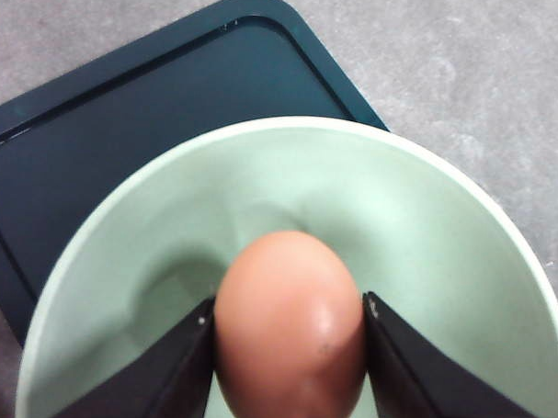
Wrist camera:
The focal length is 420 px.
Camera distance of the egg located at (290, 329), in metres? Just the number. Answer: 0.099
Camera distance of pixel (283, 287), in metres? Just the number. Answer: 0.104
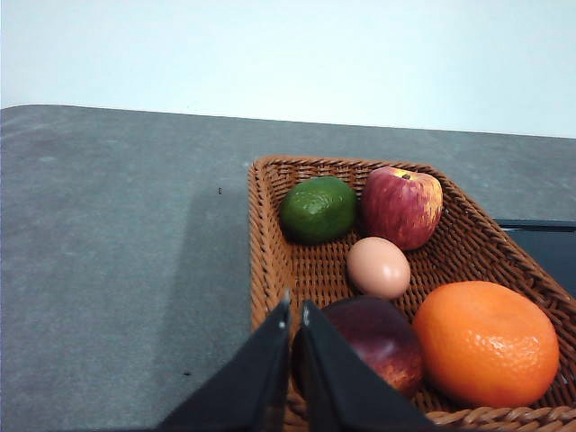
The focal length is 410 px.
Camera distance of the brownish-pink egg located at (380, 266), in metres? Just the number. Answer: 0.295
Camera distance of the red-yellow apple located at (401, 206), in metres? Just the number. Answer: 0.341
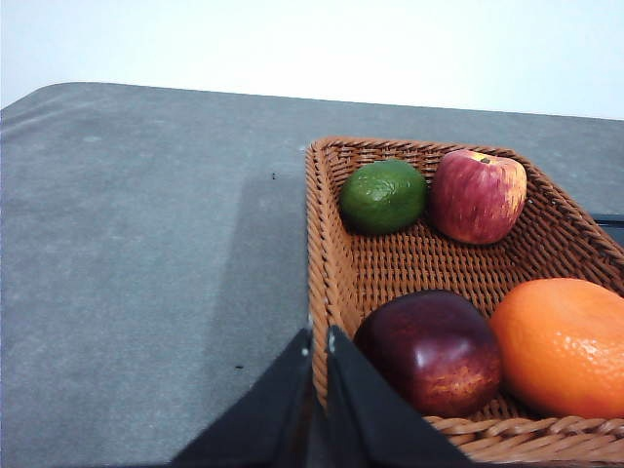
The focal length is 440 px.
Camera distance of the orange located at (561, 346), in metres? Just the number. Answer: 0.203
Camera distance of the red-yellow apple located at (478, 195), in metres? Just the number. Answer: 0.326
